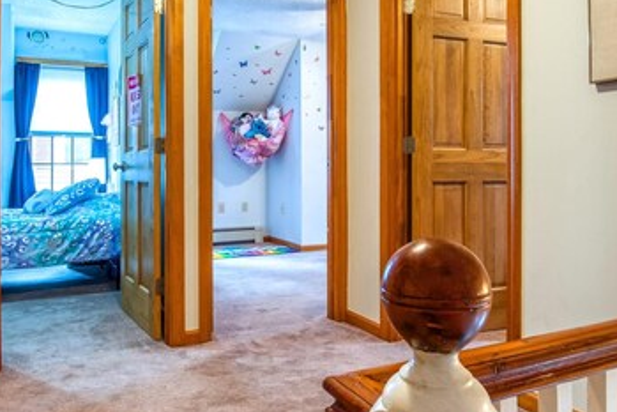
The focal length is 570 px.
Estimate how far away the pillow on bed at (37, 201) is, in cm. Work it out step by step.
Opposite edges: (22, 211), (57, 192)
Actual size ≈ 32.1 cm
Size in pixels = √((57 - 22)² + (211 - 192)²) = 40 px
Distance from the camera = focal length · actual size / size in pixels = 570 · 32.1 / 40 = 457.4 cm
